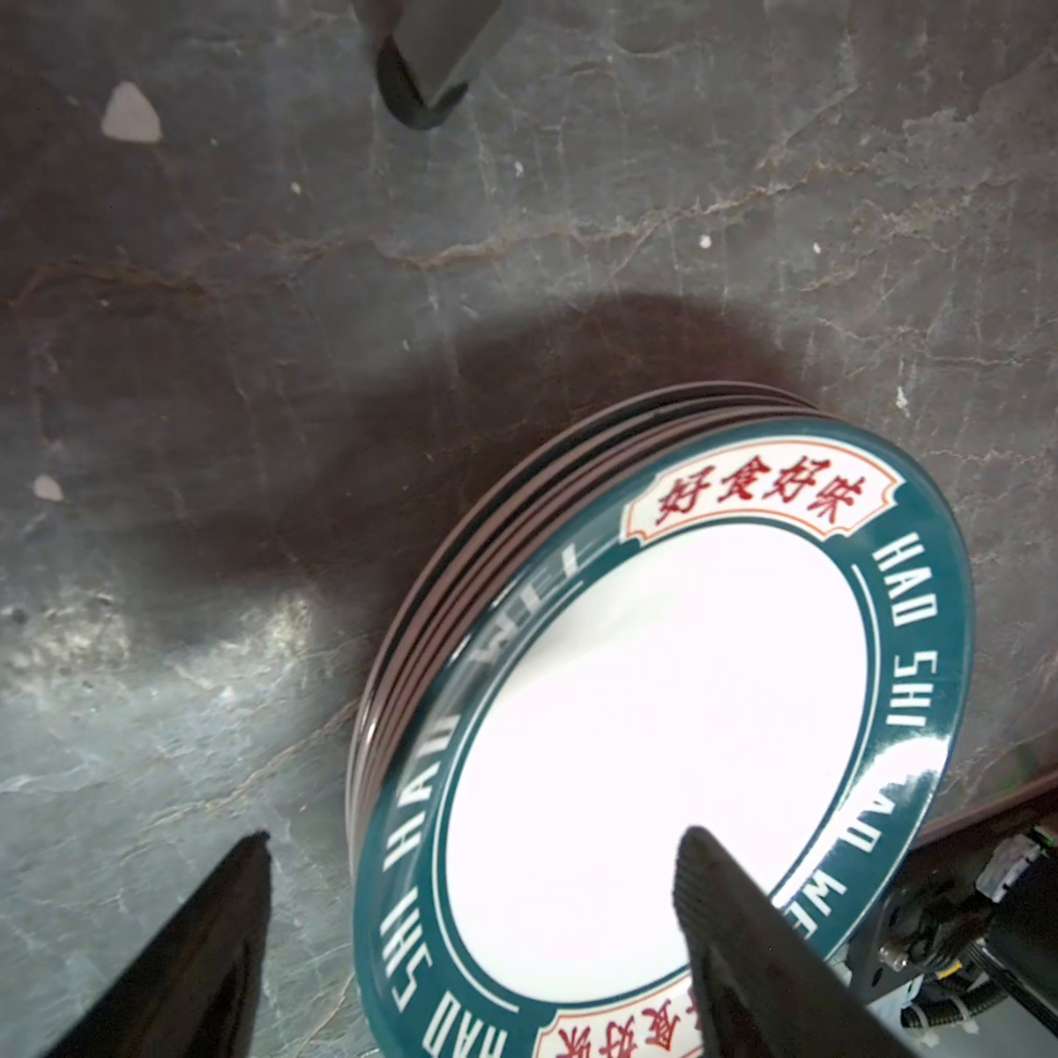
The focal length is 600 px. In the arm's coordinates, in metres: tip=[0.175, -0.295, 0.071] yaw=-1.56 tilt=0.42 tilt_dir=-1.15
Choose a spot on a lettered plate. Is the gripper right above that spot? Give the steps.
Lettered plate: at (712, 666)
Where the gripper would land: (435, 779)
Error right in the image ≈ 0.087 m
Error up in the image ≈ -0.007 m (measured parallel to the ground, though from here the point appears above the landing spot)
Image right, in the arm's axes = (cos(yaw), sin(yaw)) = (cos(-1.56), sin(-1.56)) = (0.011, -1.000)
Image up, in the arm's axes = (-sin(yaw), cos(yaw)) = (1.000, 0.011)
Move = error right × image right + error up × image up = 0.087 × (0.011, -1.000) + (-0.007) × (1.000, 0.011) = (-0.006, -0.087) m
Goal = tip + move = (0.175, -0.295) + (-0.006, -0.087) = (0.169, -0.382) m
Length of the move = √((-0.006)² + (-0.087)²) = 0.087 m
Lined up (within 0.02 m)? 0.087 ≥ 0.02, so no
